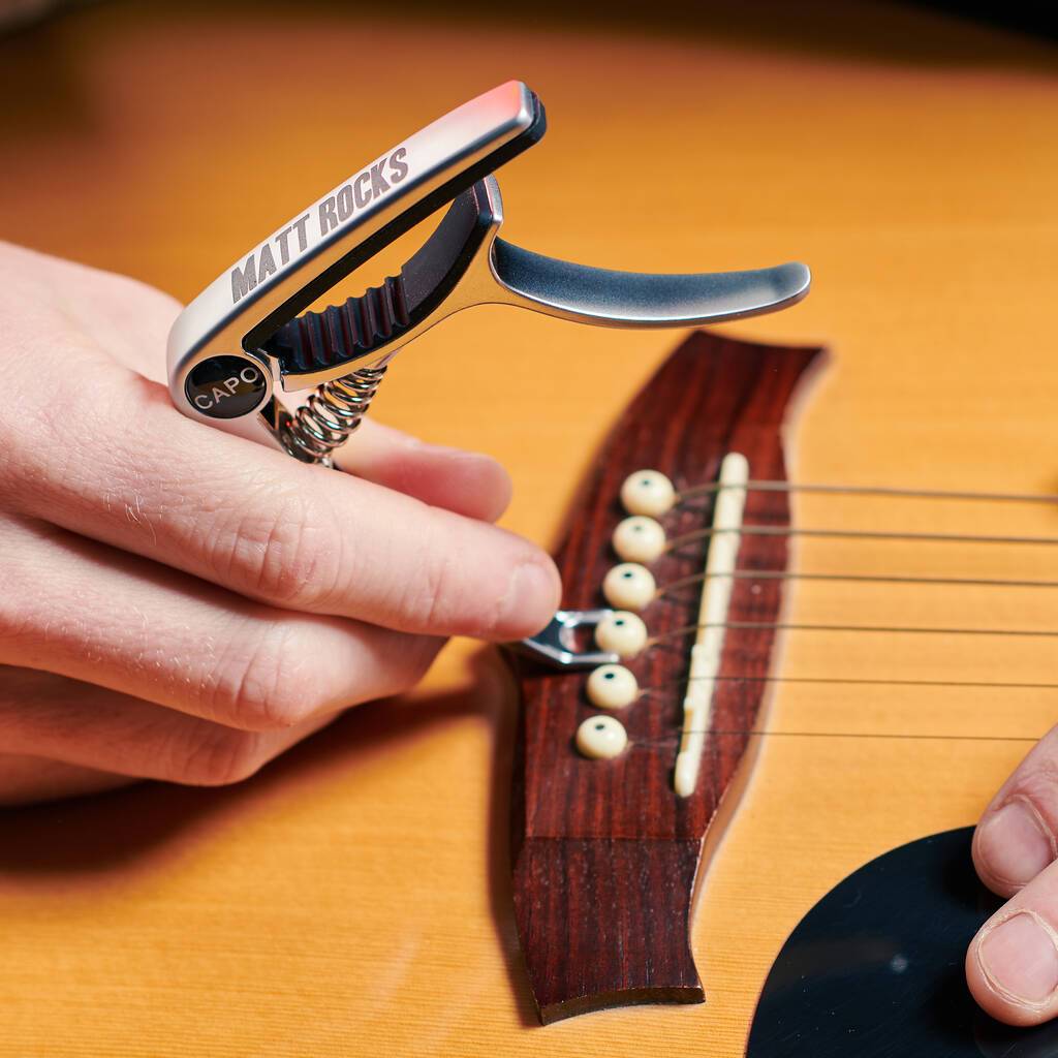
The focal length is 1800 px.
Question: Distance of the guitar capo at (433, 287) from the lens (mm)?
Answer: Maybe 274mm.

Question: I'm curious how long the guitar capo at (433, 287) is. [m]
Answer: Roughly 0.10m.

